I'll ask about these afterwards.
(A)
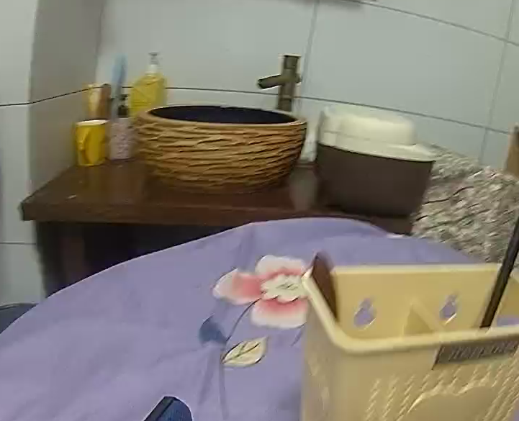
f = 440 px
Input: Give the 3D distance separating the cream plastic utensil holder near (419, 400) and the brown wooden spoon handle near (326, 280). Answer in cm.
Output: About 8.0 cm
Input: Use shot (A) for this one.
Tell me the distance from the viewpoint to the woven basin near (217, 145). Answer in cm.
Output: About 81.8 cm
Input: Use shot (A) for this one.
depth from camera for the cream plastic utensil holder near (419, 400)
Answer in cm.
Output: About 19.2 cm
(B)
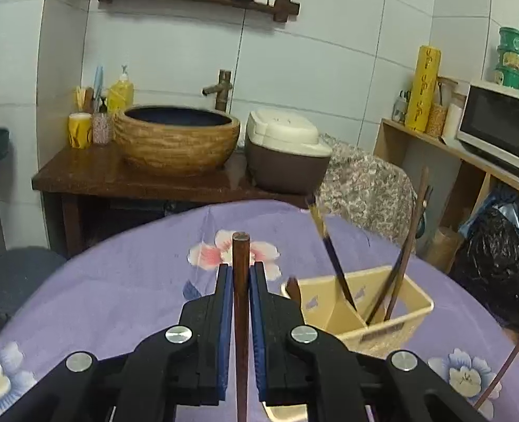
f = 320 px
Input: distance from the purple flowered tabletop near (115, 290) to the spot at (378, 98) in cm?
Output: About 133.1 cm
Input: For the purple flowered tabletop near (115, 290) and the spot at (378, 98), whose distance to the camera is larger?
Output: The spot at (378, 98)
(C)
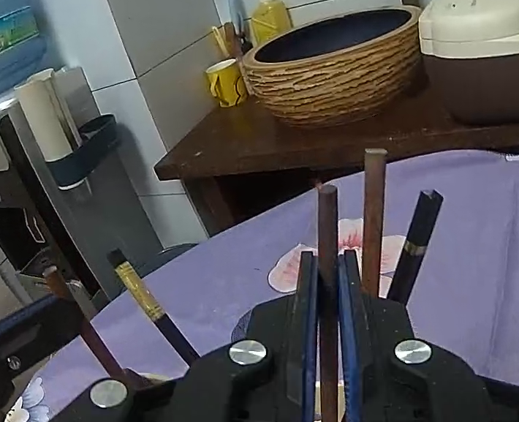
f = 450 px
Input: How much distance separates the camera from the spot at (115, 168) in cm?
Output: About 108.2 cm
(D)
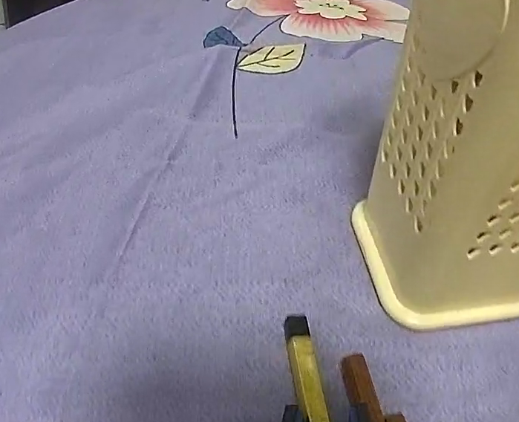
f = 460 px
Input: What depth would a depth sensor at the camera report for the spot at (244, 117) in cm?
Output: About 22.9 cm
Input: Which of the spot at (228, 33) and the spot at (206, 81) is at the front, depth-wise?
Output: The spot at (206, 81)
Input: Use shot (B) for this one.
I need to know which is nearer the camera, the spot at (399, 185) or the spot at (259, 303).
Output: The spot at (259, 303)
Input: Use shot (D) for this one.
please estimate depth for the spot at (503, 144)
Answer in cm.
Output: About 9.4 cm
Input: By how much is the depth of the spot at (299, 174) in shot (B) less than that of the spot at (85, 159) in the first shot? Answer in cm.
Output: 21.4 cm
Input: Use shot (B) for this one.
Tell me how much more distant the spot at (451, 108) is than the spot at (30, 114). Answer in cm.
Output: About 39.6 cm
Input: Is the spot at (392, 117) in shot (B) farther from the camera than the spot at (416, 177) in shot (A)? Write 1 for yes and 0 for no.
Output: 1
